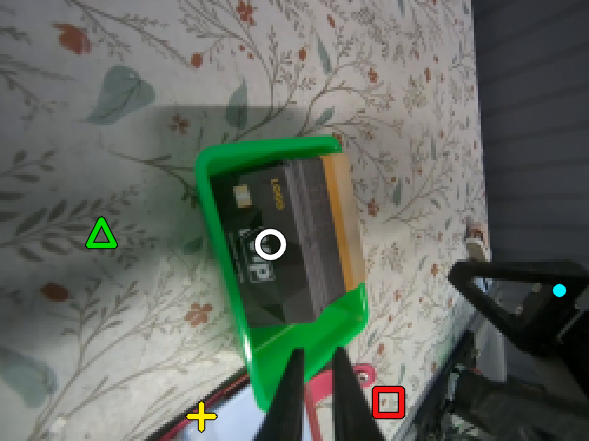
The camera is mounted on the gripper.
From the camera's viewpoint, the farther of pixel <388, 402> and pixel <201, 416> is pixel <388, 402>.
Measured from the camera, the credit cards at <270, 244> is 0.14 m away.
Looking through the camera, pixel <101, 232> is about 0.13 m away.
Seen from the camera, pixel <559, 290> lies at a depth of 0.14 m.
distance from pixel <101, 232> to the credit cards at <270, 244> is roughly 0.08 m
